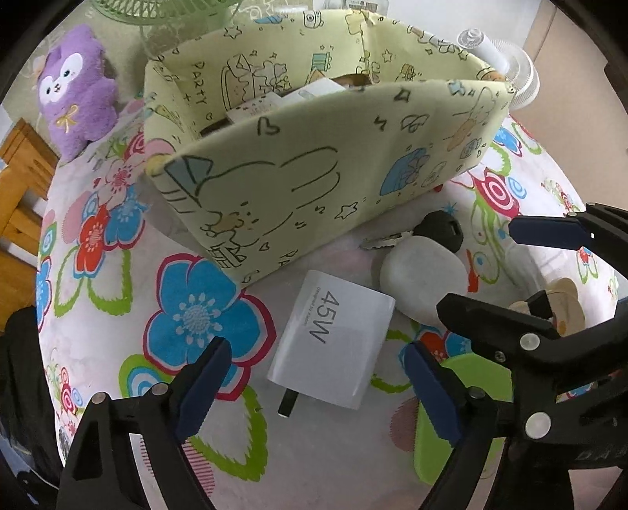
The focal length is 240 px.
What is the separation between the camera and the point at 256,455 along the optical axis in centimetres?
10.5

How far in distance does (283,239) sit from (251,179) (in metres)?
0.042

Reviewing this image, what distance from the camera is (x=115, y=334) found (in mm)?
122

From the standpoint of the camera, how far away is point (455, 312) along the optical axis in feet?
0.279

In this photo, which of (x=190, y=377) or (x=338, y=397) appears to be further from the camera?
(x=338, y=397)

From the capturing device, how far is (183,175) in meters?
0.048

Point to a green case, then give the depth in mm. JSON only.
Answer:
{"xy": [433, 451], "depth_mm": 98}

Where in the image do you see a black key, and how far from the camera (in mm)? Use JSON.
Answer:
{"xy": [443, 232], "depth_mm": 143}

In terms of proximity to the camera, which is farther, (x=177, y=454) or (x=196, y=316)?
(x=196, y=316)

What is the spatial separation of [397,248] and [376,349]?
5.7 centimetres

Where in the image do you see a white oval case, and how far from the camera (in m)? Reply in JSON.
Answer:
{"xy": [424, 274], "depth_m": 0.120}

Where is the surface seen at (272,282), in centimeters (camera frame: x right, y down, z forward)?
(-2.5, 0.5, 13.6)

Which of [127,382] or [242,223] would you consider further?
[127,382]

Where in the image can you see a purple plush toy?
(74,90)

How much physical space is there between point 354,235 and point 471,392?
0.356 feet

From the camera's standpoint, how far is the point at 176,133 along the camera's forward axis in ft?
0.199

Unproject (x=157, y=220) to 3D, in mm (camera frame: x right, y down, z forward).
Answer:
(-49, -17, 61)

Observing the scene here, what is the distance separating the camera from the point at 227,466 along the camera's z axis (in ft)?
0.331

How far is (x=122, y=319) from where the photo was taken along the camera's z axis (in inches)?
4.95

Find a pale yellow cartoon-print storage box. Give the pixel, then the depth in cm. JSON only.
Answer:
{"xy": [314, 184], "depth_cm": 7.8}

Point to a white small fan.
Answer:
(506, 70)

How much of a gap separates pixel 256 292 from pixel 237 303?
12mm

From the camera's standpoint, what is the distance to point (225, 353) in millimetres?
96
